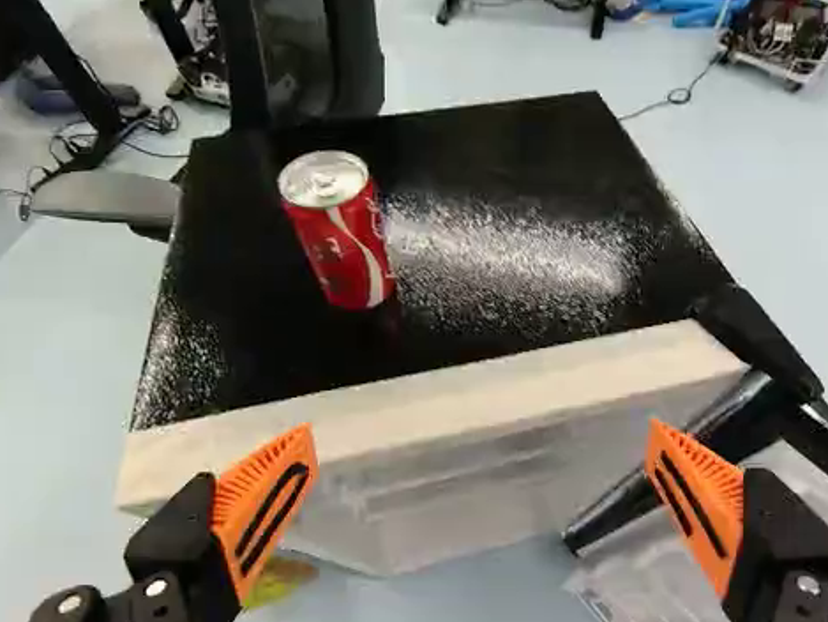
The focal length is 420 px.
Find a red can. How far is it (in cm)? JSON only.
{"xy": [329, 191], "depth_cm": 26.6}
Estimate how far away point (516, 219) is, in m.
0.39
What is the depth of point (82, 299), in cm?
130.8
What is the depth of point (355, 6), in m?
0.59
